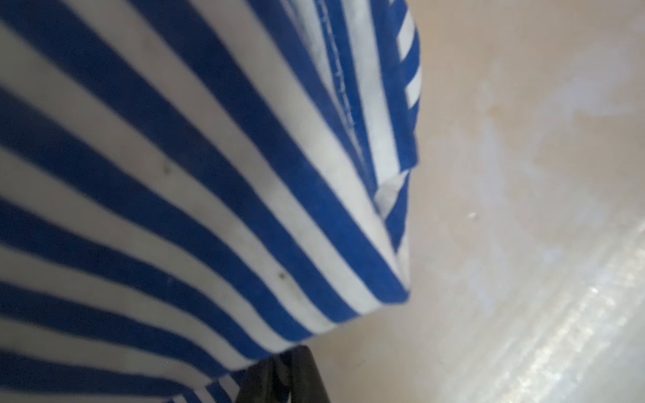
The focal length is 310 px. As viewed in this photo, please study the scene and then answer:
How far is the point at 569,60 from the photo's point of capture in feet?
0.312

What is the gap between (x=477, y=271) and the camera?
0.100 m

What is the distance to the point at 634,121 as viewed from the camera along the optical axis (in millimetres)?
94

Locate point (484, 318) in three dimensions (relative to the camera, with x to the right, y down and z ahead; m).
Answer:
(0.046, 0.032, 0.101)

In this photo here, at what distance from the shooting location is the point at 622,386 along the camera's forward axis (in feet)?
0.321

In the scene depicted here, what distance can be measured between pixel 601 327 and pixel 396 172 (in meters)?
0.066

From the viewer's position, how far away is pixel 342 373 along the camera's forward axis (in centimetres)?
10.7

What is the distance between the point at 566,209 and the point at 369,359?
6.9 centimetres

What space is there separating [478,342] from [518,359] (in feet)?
0.035

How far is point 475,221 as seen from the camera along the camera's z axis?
10.0cm

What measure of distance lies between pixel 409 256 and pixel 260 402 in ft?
0.189

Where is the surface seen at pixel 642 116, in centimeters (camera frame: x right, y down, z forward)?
(8.1, -2.1, 9.4)

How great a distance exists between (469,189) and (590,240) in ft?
0.105

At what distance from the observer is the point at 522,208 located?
9.8 cm

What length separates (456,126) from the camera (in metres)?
0.099

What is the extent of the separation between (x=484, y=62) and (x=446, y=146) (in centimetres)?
2.4

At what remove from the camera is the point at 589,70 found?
95 mm

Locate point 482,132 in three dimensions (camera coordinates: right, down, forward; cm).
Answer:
(4.5, -1.9, 9.8)
